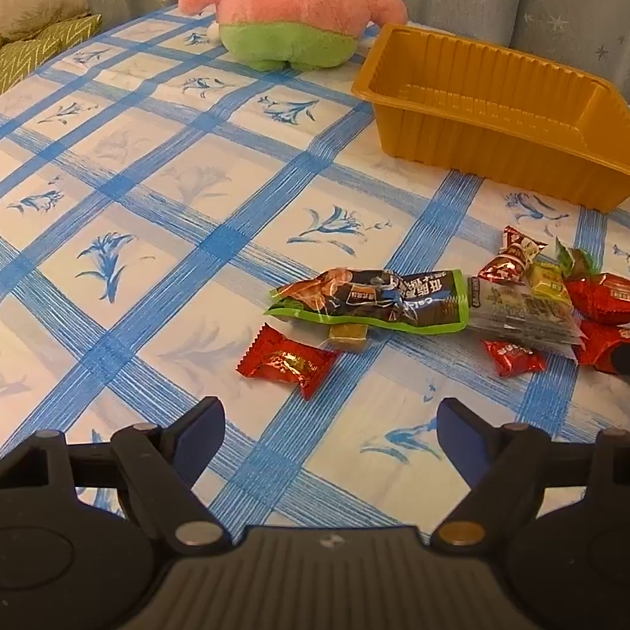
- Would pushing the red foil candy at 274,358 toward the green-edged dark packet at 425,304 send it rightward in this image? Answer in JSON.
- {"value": "yes"}
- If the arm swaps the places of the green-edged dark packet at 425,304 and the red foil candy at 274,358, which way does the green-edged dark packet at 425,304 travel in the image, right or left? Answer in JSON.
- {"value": "left"}
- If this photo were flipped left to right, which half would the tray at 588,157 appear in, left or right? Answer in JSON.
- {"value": "left"}
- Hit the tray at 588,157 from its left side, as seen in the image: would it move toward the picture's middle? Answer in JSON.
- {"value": "no"}
